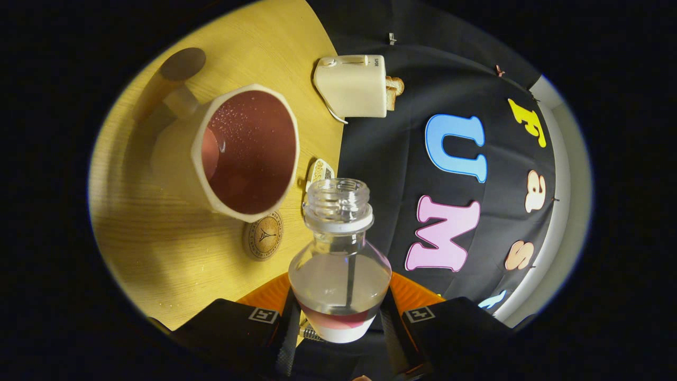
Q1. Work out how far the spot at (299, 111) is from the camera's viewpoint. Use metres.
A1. Depth: 0.293 m.

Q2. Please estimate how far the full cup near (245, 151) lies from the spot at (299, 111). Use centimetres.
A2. Just about 23.7 cm.

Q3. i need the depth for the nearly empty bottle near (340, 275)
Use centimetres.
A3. That's 8.5 cm.

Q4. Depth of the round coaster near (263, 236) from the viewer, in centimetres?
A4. About 22.4 cm.

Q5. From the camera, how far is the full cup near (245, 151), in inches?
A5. Approximately 4.4 in.

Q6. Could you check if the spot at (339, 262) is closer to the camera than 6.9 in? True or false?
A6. true

